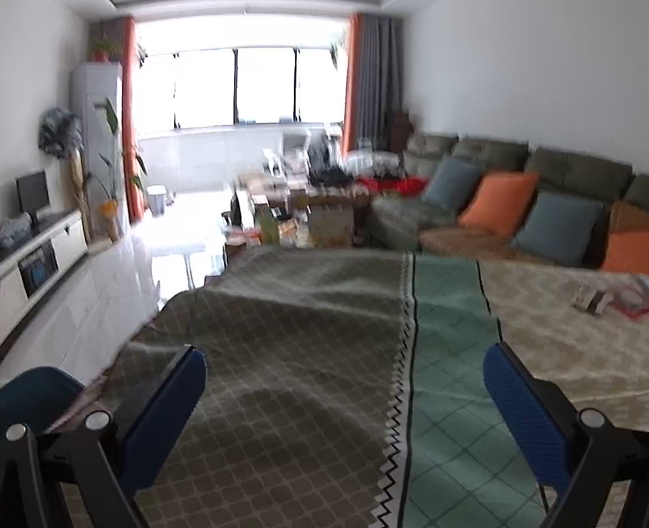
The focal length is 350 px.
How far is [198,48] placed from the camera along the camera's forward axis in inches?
154.40

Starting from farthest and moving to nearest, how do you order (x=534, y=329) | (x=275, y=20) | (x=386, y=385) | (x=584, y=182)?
(x=275, y=20)
(x=584, y=182)
(x=534, y=329)
(x=386, y=385)

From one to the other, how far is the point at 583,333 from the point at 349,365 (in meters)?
0.244

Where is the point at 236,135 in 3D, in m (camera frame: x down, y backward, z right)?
(-1.781, -4.490, -1.252)

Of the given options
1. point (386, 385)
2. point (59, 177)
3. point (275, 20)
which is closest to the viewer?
point (386, 385)

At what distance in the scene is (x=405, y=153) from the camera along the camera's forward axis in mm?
3049

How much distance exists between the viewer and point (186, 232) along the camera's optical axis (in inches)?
119.56

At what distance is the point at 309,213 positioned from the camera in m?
1.203

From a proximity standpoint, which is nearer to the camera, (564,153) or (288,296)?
(288,296)

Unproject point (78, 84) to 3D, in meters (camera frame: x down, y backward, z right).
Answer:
(-1.634, -2.305, -2.366)

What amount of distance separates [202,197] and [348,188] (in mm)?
2543

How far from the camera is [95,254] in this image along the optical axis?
98.00 inches

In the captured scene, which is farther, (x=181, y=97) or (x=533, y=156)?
(x=181, y=97)

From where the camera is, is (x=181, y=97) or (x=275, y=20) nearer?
(x=275, y=20)

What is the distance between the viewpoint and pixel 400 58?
3413 mm

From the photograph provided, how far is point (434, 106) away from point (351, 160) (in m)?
0.992

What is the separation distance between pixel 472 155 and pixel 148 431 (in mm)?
2511

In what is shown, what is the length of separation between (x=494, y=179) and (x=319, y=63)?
3.818 meters

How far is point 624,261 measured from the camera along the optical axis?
982 mm

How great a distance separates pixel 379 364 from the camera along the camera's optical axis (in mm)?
262

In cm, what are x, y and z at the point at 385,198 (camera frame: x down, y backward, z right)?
(-45.3, -234.5, 42.3)

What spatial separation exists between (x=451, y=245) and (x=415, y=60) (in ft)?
8.897

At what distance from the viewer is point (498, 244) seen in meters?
1.529
